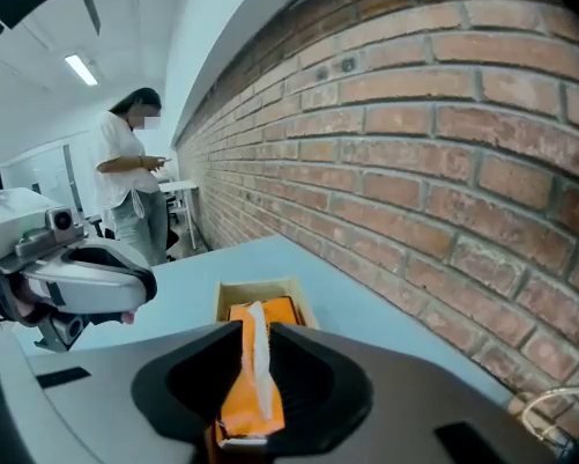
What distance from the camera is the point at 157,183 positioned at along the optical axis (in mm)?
824

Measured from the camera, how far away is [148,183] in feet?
2.42

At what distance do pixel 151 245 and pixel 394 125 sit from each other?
1.15 metres

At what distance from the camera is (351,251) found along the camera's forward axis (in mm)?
384

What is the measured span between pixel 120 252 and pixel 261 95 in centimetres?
63.2

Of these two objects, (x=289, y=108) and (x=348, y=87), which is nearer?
(x=348, y=87)

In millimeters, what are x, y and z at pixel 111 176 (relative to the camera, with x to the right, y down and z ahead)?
(-833, -282, 552)

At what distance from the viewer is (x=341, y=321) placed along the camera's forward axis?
28.9 cm

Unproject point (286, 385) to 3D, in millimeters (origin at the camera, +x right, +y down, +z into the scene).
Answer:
(2, 89, 82)

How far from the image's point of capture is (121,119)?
538mm

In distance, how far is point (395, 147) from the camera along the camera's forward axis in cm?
26.7

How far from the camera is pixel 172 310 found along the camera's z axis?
0.26 meters

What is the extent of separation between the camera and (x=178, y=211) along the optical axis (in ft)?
5.39

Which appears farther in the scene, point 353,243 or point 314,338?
point 353,243

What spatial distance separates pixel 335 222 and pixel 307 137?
0.22 m

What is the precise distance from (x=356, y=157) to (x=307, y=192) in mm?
159

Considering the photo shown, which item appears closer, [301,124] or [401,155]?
[401,155]
